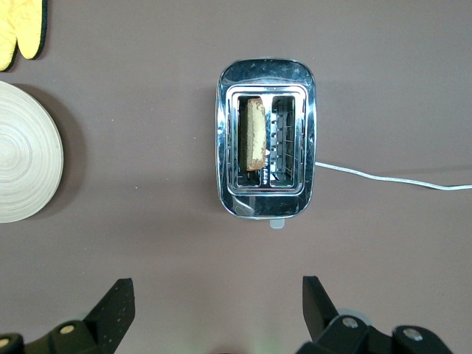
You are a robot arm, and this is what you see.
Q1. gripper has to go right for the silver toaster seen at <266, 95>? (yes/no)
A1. Yes

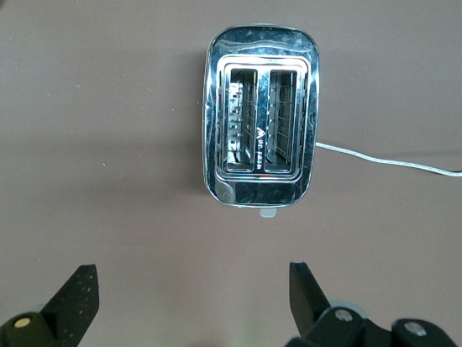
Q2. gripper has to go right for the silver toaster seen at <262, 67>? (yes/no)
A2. Yes

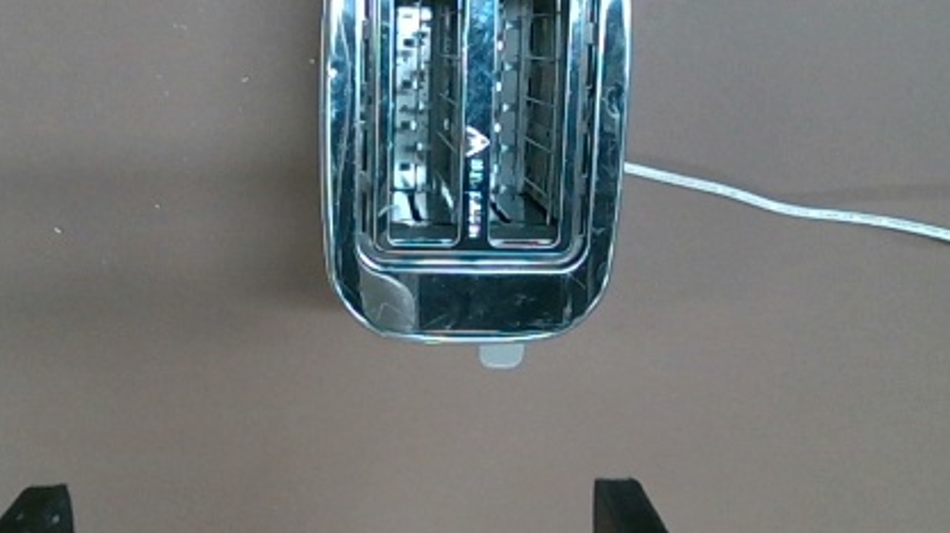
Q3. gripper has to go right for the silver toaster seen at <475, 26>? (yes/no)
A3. Yes

